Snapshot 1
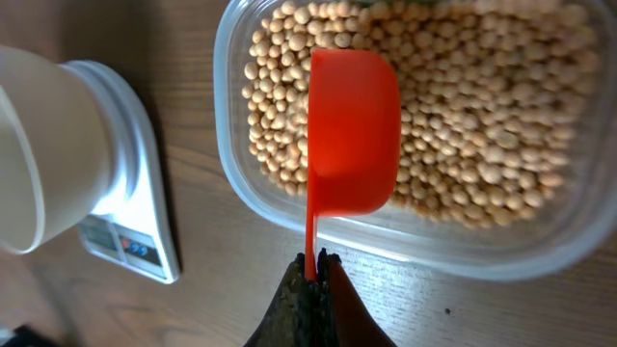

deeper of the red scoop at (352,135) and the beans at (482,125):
The beans
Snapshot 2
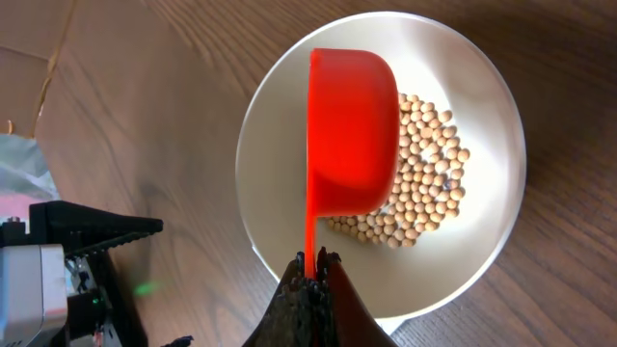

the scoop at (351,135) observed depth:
8.8 centimetres
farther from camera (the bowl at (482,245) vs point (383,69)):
The bowl at (482,245)
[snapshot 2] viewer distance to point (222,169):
37.8 centimetres
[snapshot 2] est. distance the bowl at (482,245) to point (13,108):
97.7 centimetres
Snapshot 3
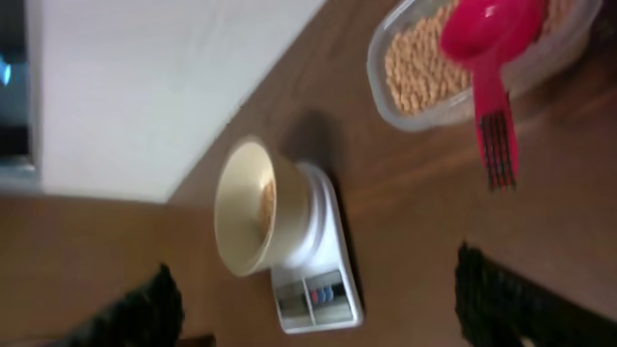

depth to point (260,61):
59.2 centimetres
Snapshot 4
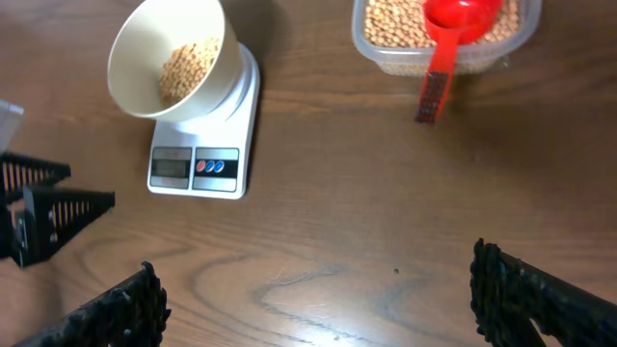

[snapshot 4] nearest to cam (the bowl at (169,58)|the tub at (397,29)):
The tub
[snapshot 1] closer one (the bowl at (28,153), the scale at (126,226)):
The bowl
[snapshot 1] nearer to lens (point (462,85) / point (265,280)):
Point (462,85)
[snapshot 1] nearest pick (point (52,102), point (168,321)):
Point (52,102)
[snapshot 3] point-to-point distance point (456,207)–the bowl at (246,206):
29.9 centimetres
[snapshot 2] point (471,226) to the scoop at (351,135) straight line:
12.7 centimetres
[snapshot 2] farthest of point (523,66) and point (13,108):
Point (13,108)
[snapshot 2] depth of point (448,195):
19.7 centimetres
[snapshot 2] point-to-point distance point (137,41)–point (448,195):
53.3 centimetres
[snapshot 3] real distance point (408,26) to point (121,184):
97.4 centimetres
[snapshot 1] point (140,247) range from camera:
32.0 centimetres
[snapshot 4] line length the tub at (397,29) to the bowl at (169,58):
30.2 centimetres
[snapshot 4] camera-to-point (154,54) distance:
41.9 centimetres
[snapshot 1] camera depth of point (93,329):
47.9 centimetres
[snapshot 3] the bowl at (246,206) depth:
47.6 centimetres
